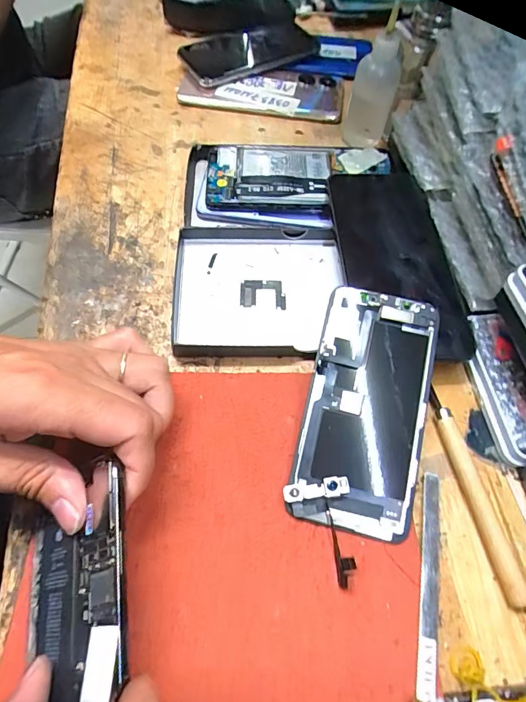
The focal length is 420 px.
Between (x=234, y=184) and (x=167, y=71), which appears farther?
(x=167, y=71)

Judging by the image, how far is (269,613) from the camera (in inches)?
8.16

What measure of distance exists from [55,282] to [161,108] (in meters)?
0.213

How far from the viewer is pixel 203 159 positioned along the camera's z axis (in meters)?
0.362

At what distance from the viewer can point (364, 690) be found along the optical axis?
194 mm

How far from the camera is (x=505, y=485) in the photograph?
246 mm

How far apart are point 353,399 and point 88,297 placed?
0.198m

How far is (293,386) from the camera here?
0.882 ft

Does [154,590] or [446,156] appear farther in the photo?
[446,156]

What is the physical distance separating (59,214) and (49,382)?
212 mm

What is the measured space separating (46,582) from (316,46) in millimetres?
492

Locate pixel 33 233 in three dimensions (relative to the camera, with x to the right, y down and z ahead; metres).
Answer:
(-0.384, -0.196, 0.704)

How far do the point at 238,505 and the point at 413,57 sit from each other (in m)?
0.355

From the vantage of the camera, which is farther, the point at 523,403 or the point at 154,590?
the point at 523,403

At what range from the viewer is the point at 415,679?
0.641ft

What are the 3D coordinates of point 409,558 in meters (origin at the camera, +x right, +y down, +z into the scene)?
(0.077, 0.109, 0.221)

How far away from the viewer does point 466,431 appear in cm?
26.0

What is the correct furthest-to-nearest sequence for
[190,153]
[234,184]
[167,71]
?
[167,71]
[190,153]
[234,184]

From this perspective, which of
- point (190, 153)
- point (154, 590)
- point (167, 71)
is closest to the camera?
point (154, 590)

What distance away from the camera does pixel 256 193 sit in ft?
1.076

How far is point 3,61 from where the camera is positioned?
59.7cm

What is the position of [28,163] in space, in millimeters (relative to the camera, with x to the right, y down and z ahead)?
(-326, -261, 586)

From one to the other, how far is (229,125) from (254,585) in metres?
0.386
